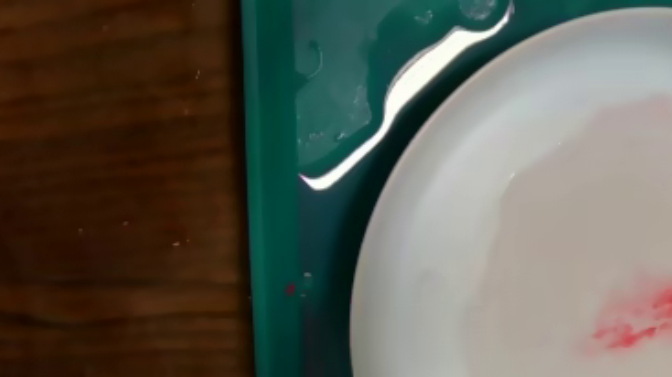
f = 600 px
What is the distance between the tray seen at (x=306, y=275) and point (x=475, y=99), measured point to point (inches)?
2.9 inches
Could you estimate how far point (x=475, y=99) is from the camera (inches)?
6.6 inches
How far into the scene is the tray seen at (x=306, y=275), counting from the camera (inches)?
7.4 inches
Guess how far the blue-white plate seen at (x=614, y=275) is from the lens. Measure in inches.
7.6 inches
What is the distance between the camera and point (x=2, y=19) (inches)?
6.9 inches
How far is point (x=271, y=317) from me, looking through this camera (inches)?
7.3 inches
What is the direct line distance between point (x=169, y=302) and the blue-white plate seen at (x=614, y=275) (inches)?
5.7 inches
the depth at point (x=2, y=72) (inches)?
7.0 inches
